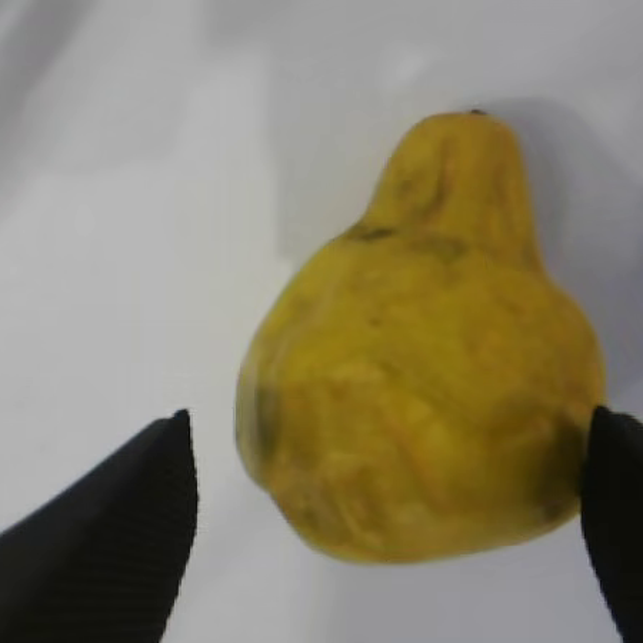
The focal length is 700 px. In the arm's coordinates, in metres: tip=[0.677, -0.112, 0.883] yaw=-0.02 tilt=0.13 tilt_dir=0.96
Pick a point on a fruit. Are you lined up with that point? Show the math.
Fruit: pixel (420, 369)
Spot straight below the gripper: (387, 461)
Gap right in the picture ~ 0.005 m
Gap up in the picture ~ 0.021 m
Picture right, in the arm's axes = (cos(yaw), sin(yaw)) = (cos(-0.02), sin(-0.02)) = (1.000, -0.020)
Picture up, in the arm's axes = (-sin(yaw), cos(yaw)) = (0.020, 1.000)
Move = gap right * picture right + gap up * picture up = 0.005 * (1.000, -0.020) + 0.021 * (0.020, 1.000) = (0.005, 0.021) m
Goal = tip + move = (0.677, -0.112) + (0.005, 0.021) = (0.682, -0.091) m
Distance to move = sqrt(0.005**2 + 0.021**2) = 0.022 m
Lined up (within 0.02 m)? 0.022 >= 0.02, so no
